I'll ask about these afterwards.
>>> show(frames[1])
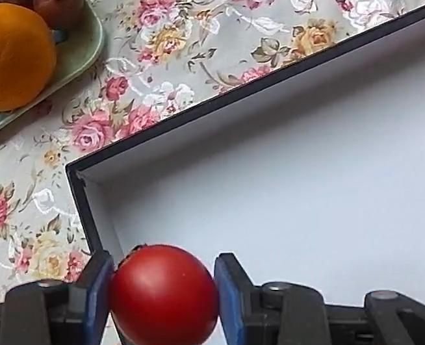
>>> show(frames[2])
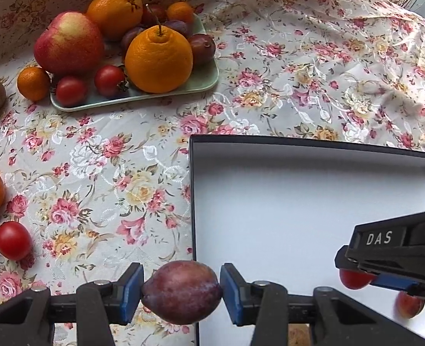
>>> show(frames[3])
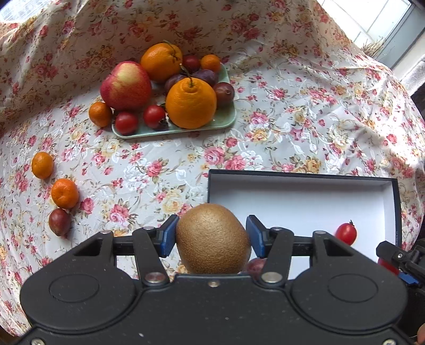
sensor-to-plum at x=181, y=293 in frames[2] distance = 11 cm.
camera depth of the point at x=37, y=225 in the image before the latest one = 23 cm.
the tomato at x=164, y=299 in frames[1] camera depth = 12 cm.
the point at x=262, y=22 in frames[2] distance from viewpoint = 38 cm.
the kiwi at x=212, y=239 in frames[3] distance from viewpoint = 11 cm.
